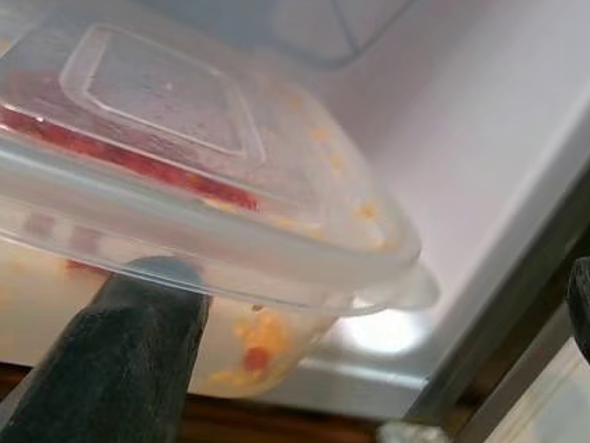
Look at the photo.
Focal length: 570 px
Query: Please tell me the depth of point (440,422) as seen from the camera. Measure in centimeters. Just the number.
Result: 25
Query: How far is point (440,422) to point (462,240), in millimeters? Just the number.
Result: 82
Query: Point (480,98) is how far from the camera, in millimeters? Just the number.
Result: 260
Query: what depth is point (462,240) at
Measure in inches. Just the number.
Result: 10
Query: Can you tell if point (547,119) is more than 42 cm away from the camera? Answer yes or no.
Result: No.
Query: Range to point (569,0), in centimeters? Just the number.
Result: 23
